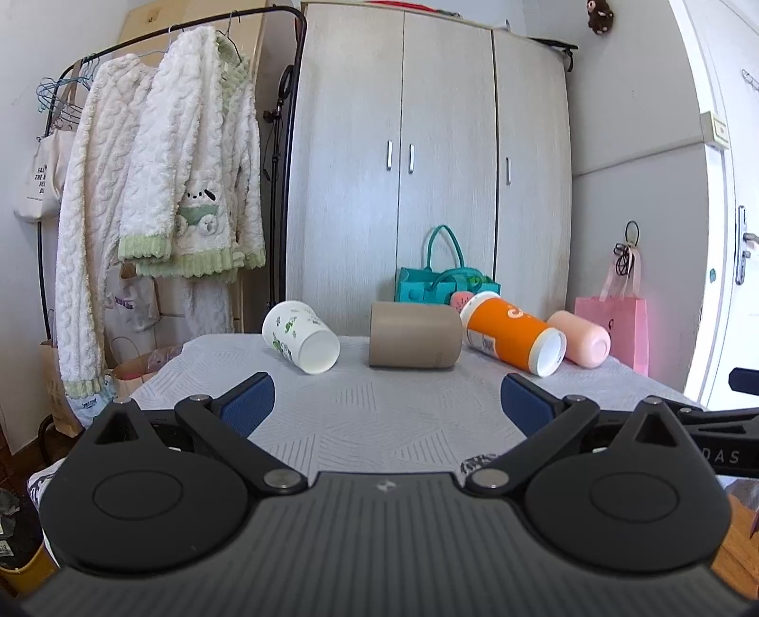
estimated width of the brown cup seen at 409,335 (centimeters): 7
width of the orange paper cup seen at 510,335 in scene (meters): 0.07
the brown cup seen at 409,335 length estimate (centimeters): 10
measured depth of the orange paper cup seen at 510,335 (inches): 16
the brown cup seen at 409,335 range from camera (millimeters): 386
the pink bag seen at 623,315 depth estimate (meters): 0.86
